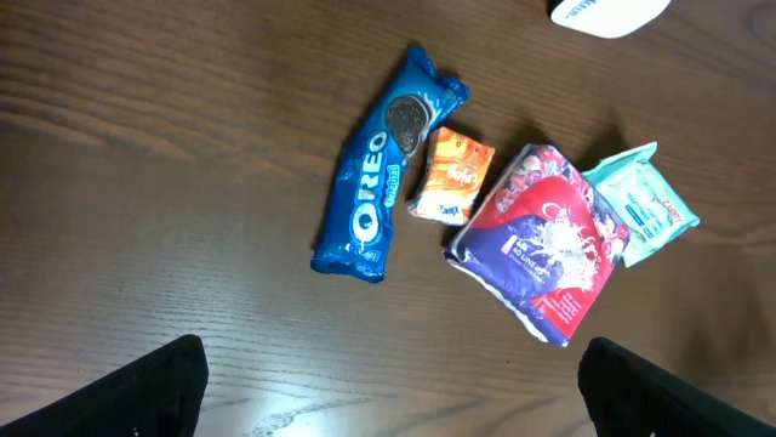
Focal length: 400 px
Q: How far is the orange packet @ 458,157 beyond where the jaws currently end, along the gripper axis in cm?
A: Approx. 23.5 cm.
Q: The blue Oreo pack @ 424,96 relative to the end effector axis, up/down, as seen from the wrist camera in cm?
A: 2.3 cm up.
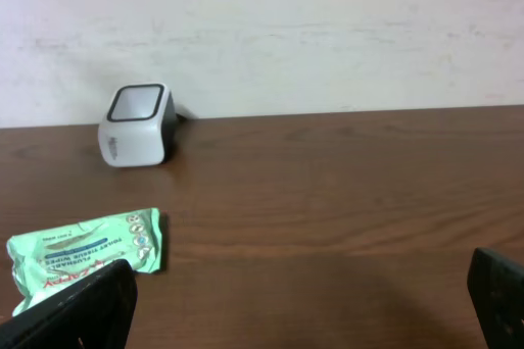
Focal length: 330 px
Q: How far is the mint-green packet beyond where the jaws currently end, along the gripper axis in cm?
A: Approx. 15.5 cm.
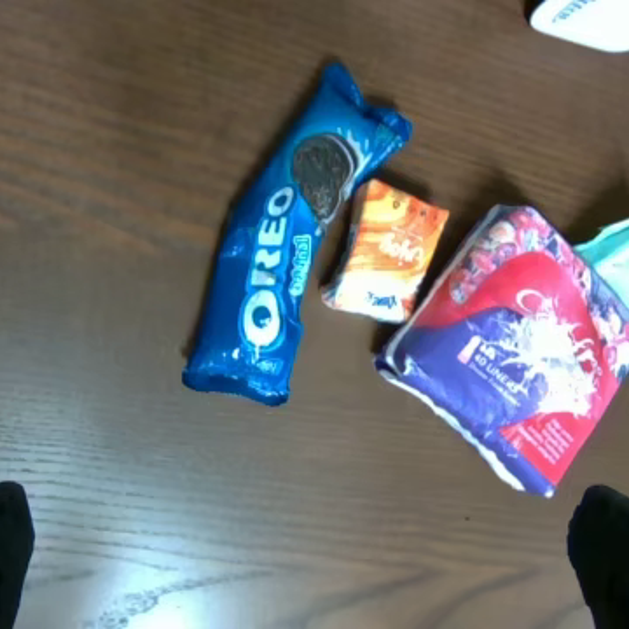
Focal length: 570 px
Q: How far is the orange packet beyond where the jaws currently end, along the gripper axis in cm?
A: Approx. 23.4 cm.
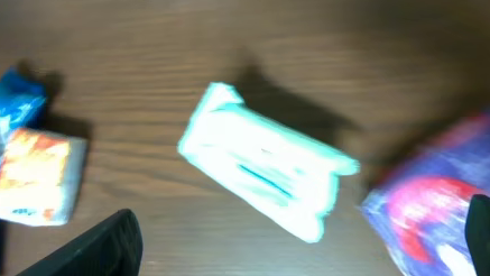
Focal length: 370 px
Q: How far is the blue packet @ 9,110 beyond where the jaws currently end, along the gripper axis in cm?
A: Approx. 20.0 cm.
